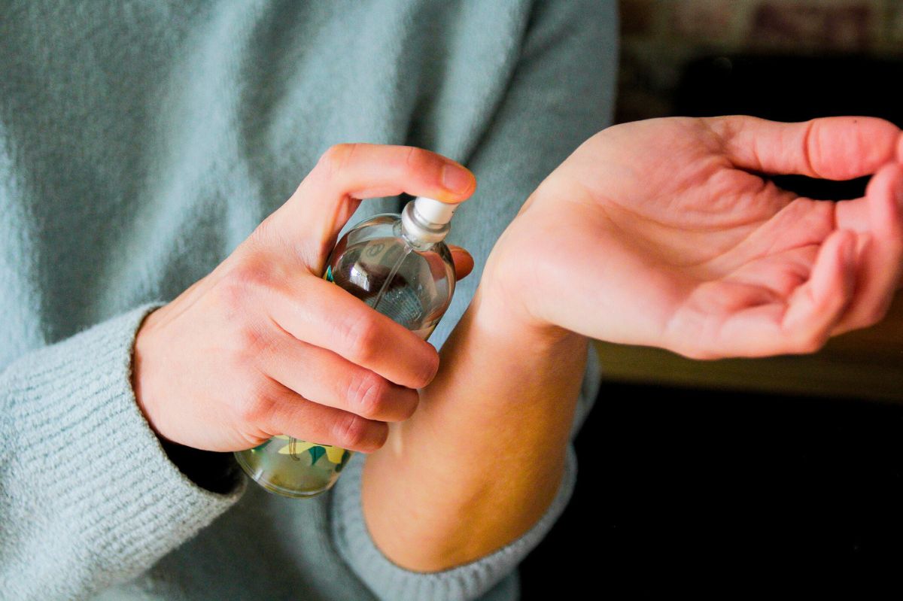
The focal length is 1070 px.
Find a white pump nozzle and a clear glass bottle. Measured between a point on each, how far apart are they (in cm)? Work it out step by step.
White pump nozzle: at (426, 220), depth ≈ 42.9 cm
Clear glass bottle: at (387, 287), depth ≈ 46.6 cm
Offset across the image ≈ 3.2 cm
Depth offset = 46.6 - 42.9 = 3.7 cm
Straight-line distance = √(offset across the image² + depth offset²) = √(3.2² + 3.7²) = 4.9 cm
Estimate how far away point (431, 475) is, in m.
0.534
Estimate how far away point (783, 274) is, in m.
0.376
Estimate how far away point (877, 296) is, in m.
0.366
